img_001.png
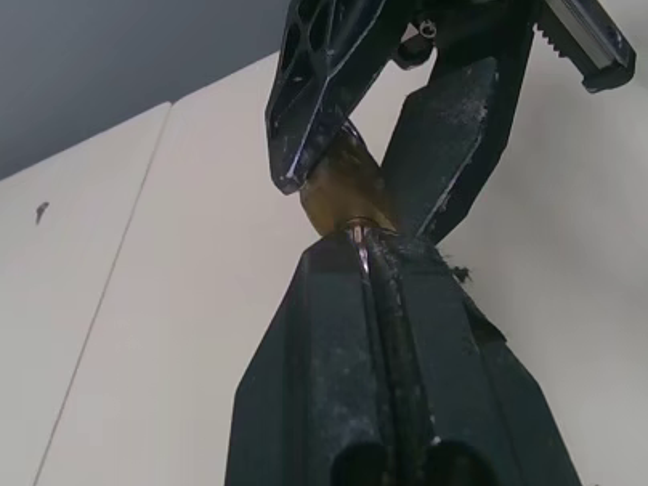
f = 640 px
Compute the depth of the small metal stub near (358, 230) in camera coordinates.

Around 3.7 inches.

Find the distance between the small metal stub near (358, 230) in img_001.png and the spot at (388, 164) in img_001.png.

They're about 1.9 inches apart.

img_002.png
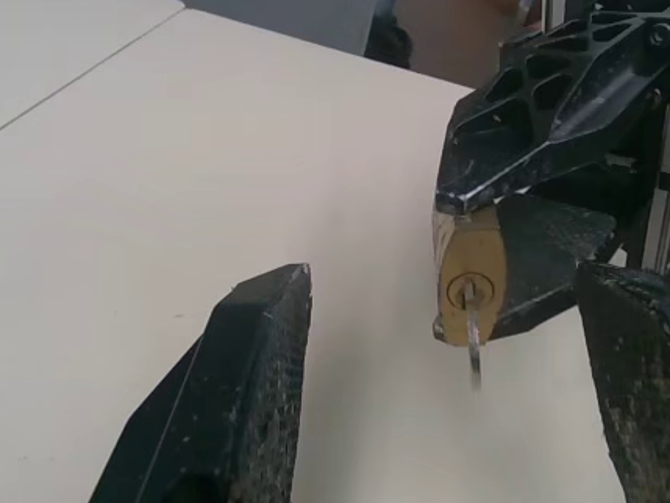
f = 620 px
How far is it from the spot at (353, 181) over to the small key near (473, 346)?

Close to 10.1 inches.

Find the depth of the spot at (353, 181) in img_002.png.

The depth is 13.9 inches.

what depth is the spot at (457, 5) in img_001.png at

5.7 inches.

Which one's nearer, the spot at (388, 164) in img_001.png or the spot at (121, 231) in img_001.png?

The spot at (388, 164) in img_001.png, I think.

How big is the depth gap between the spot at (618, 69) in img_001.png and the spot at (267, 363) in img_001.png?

About 3.1 inches.

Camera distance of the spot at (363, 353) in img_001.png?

Maybe 2.7 inches.

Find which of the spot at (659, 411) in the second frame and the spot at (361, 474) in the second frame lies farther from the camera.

It would be the spot at (361, 474) in the second frame.

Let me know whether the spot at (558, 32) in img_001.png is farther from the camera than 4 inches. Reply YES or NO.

YES

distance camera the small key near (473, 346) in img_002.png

That's 4.1 inches.

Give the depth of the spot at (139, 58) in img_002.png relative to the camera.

The spot at (139, 58) in img_002.png sits about 16.6 inches away.

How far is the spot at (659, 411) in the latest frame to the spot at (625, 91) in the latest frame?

I'd say 2.9 inches.

